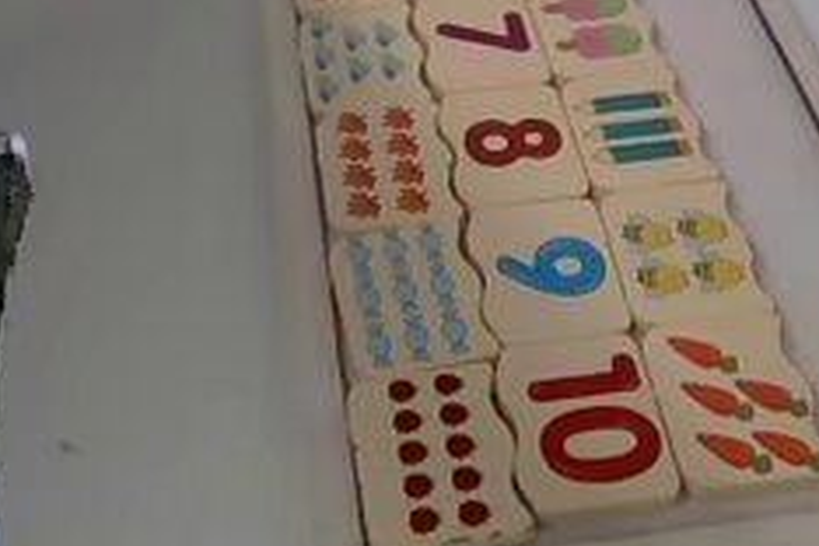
> Estimate depth: the puzzle board at (631, 334). Spell it out.
Twenty-six centimetres
> What's the 3D distance the puzzle board at (631, 334) to the small tile at (575, 404)? Spell it out.
Two centimetres
> Is the small tile at (575, 404) more than 4 centimetres wide, edge to edge?
Nope
